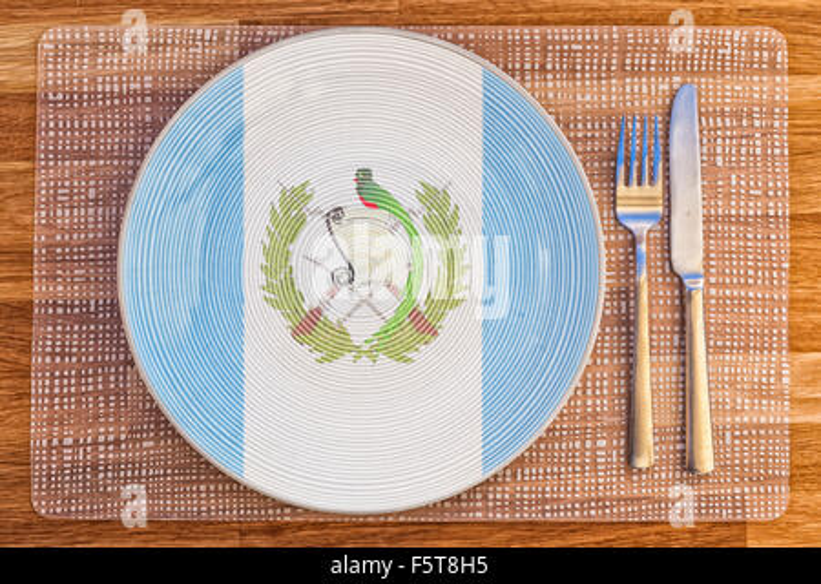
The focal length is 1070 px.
The plate at x=360, y=269: how wide? (Unit: cm)
27.7 centimeters

Tell me how far it is between the plate at x=360, y=269 and the fork at x=639, y=221. (Unit: cm)
16.4 centimeters

Okay, and how long is the knife at x=692, y=269? (Unit: cm)
22.4 centimeters

What is the maximum extent of the woven placemat at x=590, y=431? (Unit: cm)
44.1 centimeters

In the real world, how wide is the knife at x=692, y=269? (Unit: cm)
1.7 centimeters

How much length does the fork at x=639, y=221 have? (Unit: cm)
20.1 centimeters

What's the depth of the woven placemat at x=590, y=431 in this frame? (Unit: cm)
62.5 centimeters

How far from the camera would you say the plate at x=360, y=269 is? (Unit: cm)
62.3 centimeters

